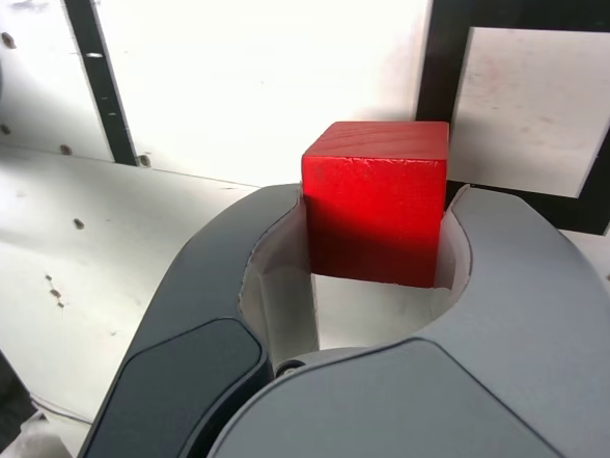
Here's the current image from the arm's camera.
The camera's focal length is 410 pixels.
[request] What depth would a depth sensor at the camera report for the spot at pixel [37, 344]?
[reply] About 0.472 meters
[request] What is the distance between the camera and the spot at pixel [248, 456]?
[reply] About 0.053 meters
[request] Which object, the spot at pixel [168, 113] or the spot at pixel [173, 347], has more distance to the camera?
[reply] The spot at pixel [168, 113]
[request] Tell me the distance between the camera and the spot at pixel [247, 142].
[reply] About 0.227 meters
